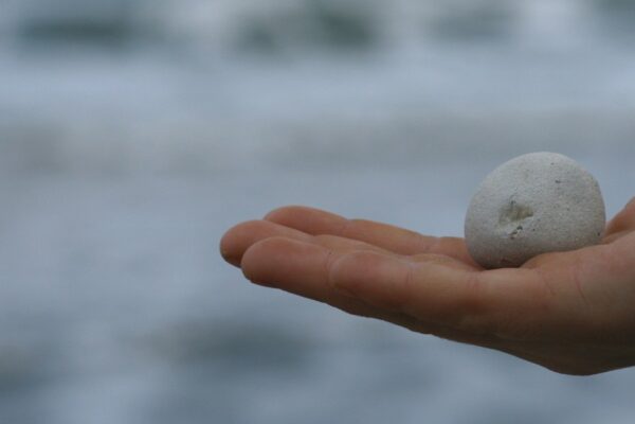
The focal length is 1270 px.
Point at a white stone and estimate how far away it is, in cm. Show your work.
Location: (533, 210)
Edge pixels: (465, 234), (599, 188)
Size in pixels = sqrt((599 - 465)^2 + (234 - 188)^2) = 142 px
Physical size ≈ 4.9 cm
Distance = focal length * physical size / size in pixels = 1270 * 4.9 / 142 = 43.8 cm
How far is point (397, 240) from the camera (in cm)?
47.2
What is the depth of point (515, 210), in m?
0.44
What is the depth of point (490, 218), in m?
0.44
